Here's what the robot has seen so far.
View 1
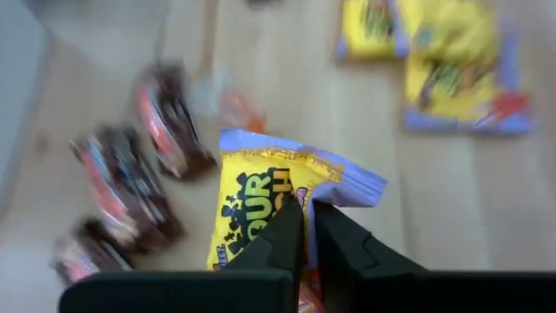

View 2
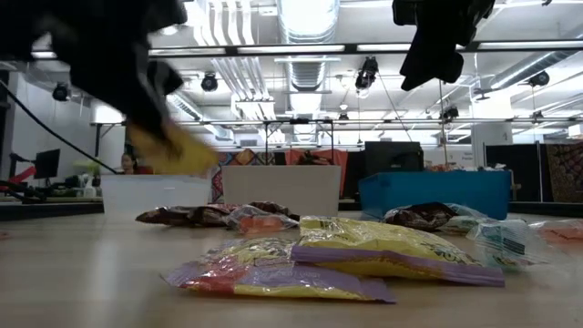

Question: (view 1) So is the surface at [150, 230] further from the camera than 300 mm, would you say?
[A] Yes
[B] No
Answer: B

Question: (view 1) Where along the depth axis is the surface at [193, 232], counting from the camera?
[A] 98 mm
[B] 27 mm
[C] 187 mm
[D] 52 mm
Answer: C

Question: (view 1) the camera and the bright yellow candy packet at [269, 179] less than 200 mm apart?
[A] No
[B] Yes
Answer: B

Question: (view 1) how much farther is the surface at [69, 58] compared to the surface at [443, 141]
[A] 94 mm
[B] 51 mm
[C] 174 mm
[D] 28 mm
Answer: B

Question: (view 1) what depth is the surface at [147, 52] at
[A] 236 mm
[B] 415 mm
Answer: A

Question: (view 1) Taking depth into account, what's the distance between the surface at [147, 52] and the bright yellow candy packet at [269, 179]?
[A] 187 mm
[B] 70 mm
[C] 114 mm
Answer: A

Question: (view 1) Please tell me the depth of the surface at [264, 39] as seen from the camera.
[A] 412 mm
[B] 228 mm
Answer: B

